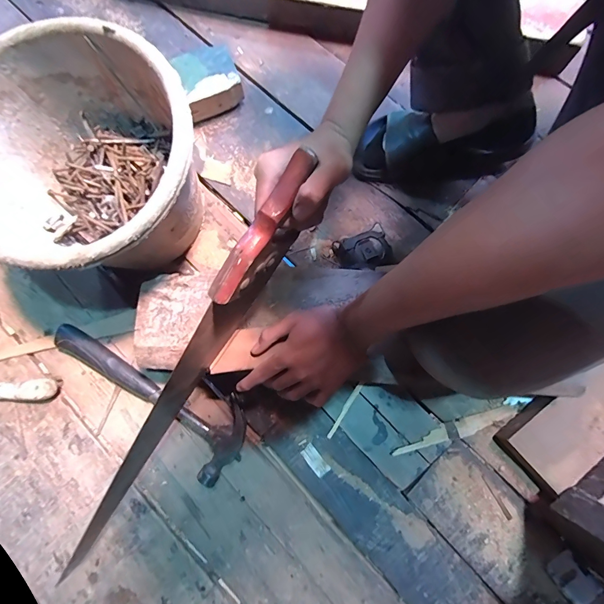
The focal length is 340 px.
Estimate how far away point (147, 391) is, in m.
0.487
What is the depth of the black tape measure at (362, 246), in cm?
52.3
